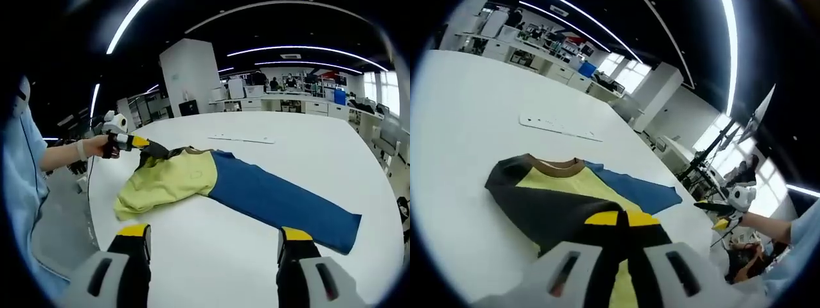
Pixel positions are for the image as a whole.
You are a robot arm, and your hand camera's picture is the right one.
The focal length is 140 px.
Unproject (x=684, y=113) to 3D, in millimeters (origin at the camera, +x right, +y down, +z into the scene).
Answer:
(2509, -1447, 4459)

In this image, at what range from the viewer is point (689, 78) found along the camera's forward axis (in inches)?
142.36

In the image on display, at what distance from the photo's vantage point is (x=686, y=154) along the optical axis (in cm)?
228.6

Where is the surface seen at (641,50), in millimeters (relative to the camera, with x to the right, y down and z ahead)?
(974, -3844, 4104)

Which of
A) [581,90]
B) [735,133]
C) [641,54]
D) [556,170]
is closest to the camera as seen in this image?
[556,170]

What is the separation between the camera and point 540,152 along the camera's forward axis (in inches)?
10.25

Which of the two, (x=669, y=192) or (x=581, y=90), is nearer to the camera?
(x=669, y=192)

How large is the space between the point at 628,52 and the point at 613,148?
6.654 metres

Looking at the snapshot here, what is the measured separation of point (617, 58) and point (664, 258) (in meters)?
7.599

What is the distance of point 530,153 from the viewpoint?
0.238 m

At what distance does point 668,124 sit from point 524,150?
5149mm

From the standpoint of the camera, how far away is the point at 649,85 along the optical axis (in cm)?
404.3

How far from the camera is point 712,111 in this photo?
384.2 cm

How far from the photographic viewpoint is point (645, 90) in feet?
13.586

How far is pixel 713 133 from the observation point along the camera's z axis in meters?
3.790

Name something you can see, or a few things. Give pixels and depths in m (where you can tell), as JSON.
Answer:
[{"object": "yellow garment", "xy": [571, 184], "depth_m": 0.233}, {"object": "thin white strip", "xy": [561, 126], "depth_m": 0.390}, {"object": "white table", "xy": [461, 129]}, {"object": "blue template", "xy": [635, 190], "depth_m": 0.363}]

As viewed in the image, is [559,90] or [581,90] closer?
[559,90]

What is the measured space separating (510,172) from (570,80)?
7.179 ft
